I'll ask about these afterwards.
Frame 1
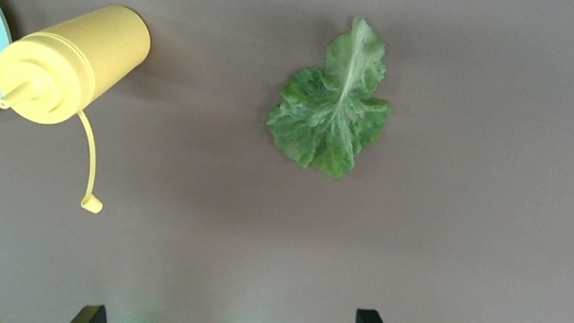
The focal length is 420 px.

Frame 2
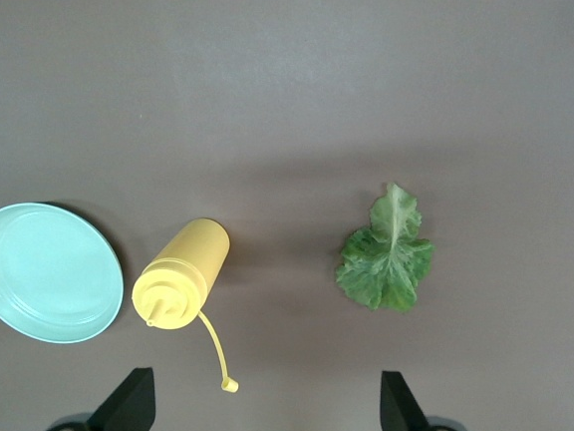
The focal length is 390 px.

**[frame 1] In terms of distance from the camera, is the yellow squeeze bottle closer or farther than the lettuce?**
closer

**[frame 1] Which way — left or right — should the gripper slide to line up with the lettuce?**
right

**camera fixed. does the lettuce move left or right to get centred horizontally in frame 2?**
left

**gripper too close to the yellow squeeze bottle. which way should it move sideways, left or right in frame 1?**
right

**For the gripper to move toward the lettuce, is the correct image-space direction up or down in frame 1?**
up

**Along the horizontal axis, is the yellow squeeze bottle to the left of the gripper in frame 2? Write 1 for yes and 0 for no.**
1

